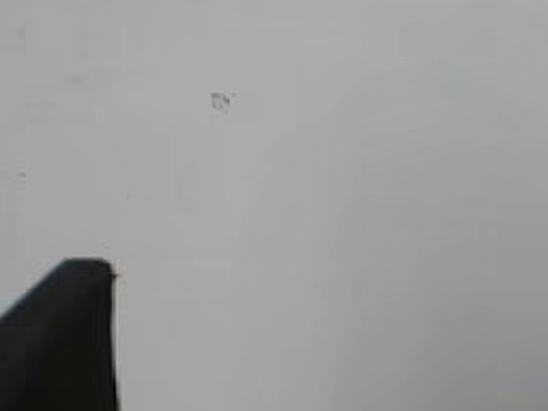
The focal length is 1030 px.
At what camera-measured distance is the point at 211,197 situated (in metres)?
0.393

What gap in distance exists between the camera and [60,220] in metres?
0.394

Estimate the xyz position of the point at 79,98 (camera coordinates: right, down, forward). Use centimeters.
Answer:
(-7.8, -4.4, 42.4)

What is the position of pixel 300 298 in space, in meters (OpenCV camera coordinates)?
(0.009, 0.032, 0.367)

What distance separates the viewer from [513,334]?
35.2 centimetres

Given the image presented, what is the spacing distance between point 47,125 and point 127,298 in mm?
86

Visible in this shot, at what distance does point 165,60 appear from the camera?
43.0 cm

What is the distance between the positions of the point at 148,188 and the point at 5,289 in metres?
0.061

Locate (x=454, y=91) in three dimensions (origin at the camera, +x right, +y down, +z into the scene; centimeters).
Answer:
(7.2, -4.5, 40.8)

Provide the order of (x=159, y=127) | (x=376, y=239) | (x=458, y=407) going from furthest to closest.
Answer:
(x=159, y=127)
(x=376, y=239)
(x=458, y=407)

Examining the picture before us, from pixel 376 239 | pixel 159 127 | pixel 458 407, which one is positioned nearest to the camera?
pixel 458 407

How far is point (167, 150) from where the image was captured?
406 mm

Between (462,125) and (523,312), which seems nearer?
(523,312)

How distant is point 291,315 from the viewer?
14.34 inches

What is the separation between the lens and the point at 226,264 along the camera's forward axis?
0.377m

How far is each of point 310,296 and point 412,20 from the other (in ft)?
0.441

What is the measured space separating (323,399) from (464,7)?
0.182 metres

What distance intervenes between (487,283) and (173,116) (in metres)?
0.141

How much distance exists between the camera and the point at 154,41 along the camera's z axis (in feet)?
1.432

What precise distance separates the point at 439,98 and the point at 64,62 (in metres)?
0.156

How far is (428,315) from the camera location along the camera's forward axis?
35.9 cm

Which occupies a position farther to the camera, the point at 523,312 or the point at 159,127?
the point at 159,127
